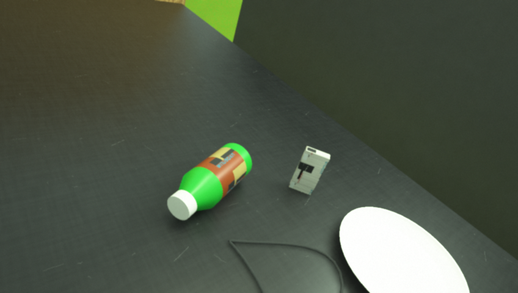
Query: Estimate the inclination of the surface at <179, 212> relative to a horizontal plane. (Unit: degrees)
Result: Around 90 degrees
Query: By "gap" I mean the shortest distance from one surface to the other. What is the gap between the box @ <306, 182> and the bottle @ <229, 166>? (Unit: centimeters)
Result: Around 6.4 centimetres
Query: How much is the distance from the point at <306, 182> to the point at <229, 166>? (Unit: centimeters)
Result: Around 12.4 centimetres
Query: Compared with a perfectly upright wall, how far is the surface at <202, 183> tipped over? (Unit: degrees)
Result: Around 59 degrees
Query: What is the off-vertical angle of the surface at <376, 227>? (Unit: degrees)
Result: Around 90 degrees
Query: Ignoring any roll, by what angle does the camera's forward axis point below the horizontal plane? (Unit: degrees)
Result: Around 34 degrees
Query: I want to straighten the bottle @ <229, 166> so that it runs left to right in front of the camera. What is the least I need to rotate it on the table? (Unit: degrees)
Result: Around 62 degrees
